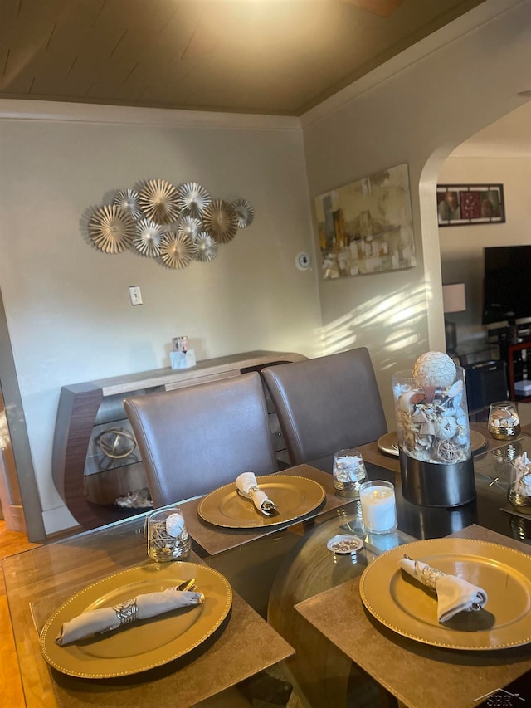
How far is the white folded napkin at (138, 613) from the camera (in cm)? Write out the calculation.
Endpoints: (56, 637), (200, 592)
True span ≈ 23.2 cm
Span in the image = √((200 − 56)² + (637 − 592)²) = 151 px
Focal length ≈ 520 px
Depth = focal length × true span ÷ span in the image = 520 × 23.2 ÷ 151 = 79.9 cm
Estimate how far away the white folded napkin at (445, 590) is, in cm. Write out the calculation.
Endpoints: (399, 564), (486, 604)
True span ≈ 13.5 cm
Span in the image = √((486 − 399)² + (604 − 564)²) = 96 px
Depth = focal length × true span ÷ span in the image = 520 × 13.5 ÷ 96 = 73.1 cm
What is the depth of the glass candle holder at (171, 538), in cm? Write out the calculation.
Endpoints: (168, 507), (168, 562)
True span ≈ 10.5 cm
Span in the image = 562 − 507 = 55 px
Depth = focal length × true span ÷ span in the image = 520 × 10.5 ÷ 55 = 99.3 cm
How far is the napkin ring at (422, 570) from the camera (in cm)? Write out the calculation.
Endpoints: (400, 560), (436, 581)
True span ≈ 6.4 cm
Span in the image = √((436 − 400)² + (581 − 560)²) = 42 px
Depth = focal length × true span ÷ span in the image = 520 × 6.4 ÷ 42 = 79.2 cm
